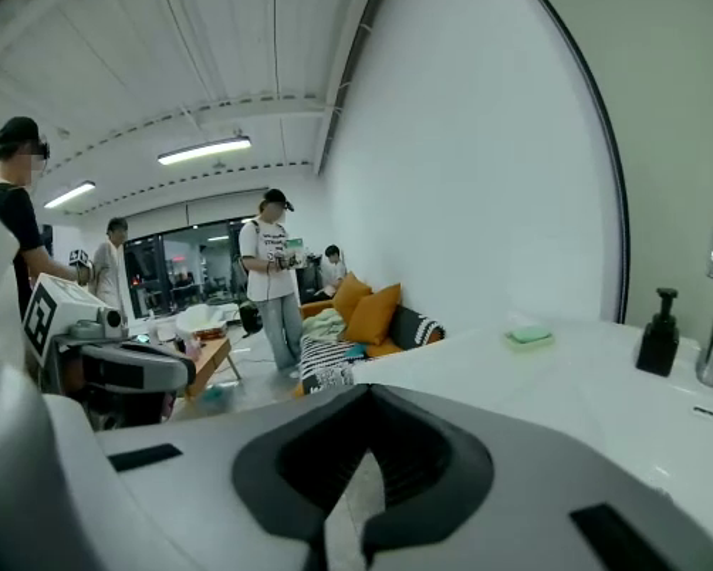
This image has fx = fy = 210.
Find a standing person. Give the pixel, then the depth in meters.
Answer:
column 271, row 276, 1.74m
